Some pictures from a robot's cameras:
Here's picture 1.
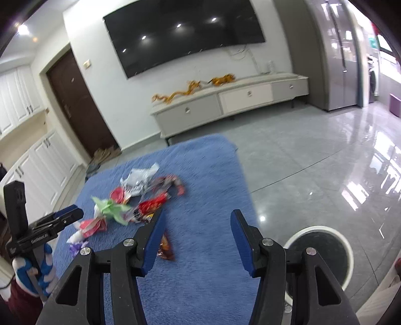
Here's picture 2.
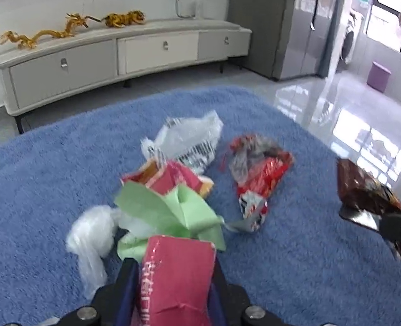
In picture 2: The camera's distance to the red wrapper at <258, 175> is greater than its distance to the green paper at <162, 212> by 9.1 centimetres.
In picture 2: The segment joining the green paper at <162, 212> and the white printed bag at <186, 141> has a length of 10.8 centimetres.
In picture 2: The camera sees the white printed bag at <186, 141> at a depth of 25.8 centimetres.
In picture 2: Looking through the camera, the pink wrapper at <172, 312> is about 8.9 centimetres away.
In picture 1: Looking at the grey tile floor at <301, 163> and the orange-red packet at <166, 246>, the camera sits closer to the orange-red packet.
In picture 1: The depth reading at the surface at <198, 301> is 15.2 centimetres.
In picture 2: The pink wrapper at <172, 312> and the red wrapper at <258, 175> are 18.7 centimetres apart.
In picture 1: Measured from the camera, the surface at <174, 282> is 18.2 centimetres away.
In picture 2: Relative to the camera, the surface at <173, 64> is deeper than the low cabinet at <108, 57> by 35.3 centimetres.
